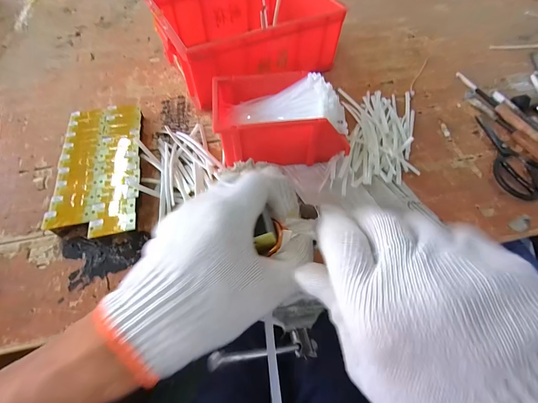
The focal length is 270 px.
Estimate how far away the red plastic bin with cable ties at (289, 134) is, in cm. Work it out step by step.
Edges: (217, 133), (344, 134)
Real size ≈ 24.9 cm
Size in the image = √((344 - 217)² + (134 - 133)²) = 127 px
Depth = focal length × real size / size in the image = 270 × 24.9 / 127 = 52.9 cm
